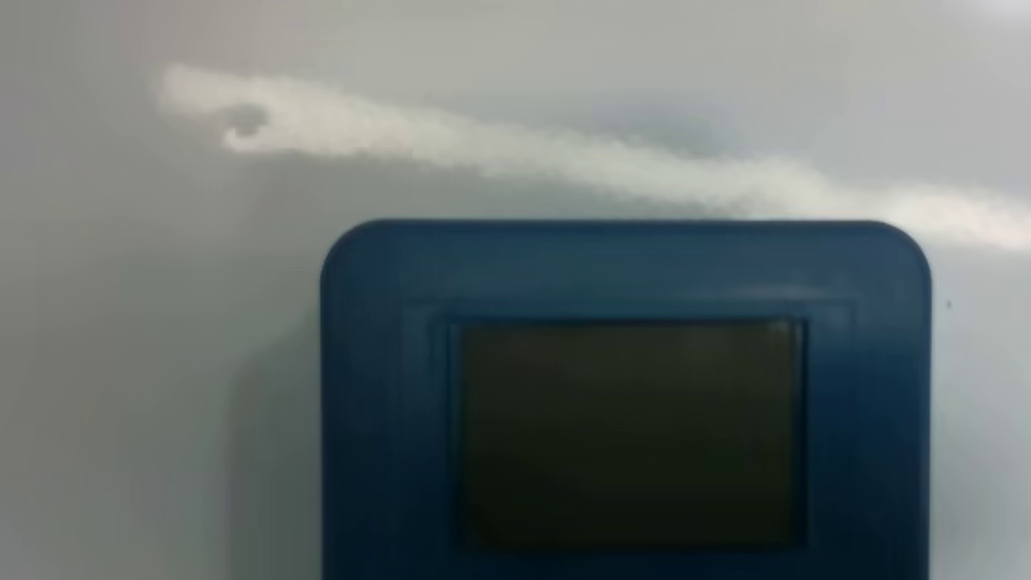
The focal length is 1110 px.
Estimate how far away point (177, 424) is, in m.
0.116
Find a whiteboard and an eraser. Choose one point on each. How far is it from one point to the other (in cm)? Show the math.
Whiteboard: pixel (168, 369), depth ≈ 11.6 cm
Eraser: pixel (626, 534), depth ≈ 9.6 cm
Difference in the image plane ≈ 4.9 cm
Depth difference = 11.6 - 9.6 = 2.0 cm
Total distance = sqrt(difference in the image plane^2 + depth difference^2) = sqrt(4.9^2 + 2.0^2) = 5.3 cm
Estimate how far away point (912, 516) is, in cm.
9.7
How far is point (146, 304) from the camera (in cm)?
11.5
